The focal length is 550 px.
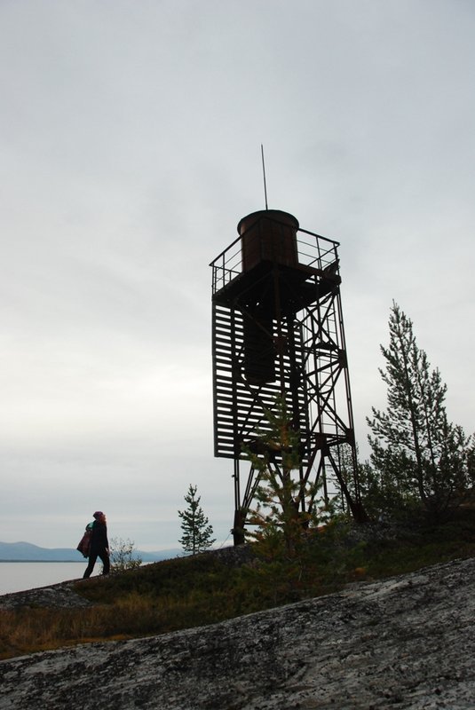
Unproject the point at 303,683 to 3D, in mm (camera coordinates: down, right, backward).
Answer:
(2720, 543, -4520)

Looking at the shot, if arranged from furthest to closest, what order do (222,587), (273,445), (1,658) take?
(222,587)
(273,445)
(1,658)

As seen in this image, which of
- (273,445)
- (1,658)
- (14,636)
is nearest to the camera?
(1,658)

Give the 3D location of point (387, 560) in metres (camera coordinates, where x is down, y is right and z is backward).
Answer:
(6.48, 4.73, -17.22)

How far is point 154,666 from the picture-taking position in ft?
18.1

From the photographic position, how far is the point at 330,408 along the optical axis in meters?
23.5

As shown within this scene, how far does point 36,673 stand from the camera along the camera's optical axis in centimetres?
606

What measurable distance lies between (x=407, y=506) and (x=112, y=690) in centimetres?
1807

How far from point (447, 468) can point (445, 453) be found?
2.07ft

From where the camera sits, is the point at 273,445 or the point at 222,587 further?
the point at 222,587

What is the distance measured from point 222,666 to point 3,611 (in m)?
8.87

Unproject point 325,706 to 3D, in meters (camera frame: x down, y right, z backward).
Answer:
(2.63, 0.66, -4.08)

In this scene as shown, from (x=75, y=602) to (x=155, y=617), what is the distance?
6.34 m

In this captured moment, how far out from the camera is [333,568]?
1139 centimetres

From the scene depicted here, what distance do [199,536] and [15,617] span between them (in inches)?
1832

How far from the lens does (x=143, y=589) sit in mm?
16375

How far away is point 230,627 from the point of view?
20.0 ft

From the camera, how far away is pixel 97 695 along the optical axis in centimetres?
520

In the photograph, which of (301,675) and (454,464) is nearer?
(301,675)

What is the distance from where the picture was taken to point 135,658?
19.3 ft

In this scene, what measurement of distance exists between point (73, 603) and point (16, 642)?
262 inches

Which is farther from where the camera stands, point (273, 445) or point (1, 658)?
point (273, 445)

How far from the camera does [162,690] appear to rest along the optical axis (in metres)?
5.00
